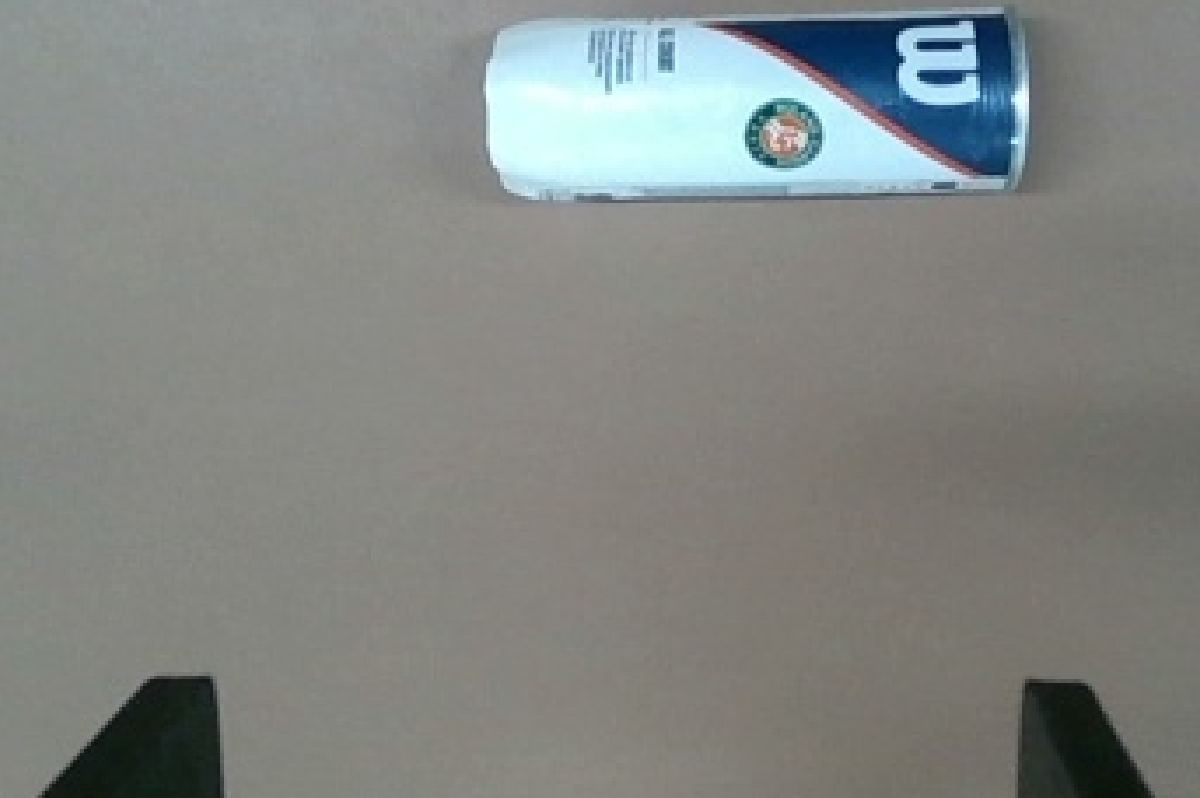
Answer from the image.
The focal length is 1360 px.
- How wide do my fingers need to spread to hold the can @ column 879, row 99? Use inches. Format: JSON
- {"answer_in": 2.8}
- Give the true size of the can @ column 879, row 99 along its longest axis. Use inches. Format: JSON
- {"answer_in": 8.2}
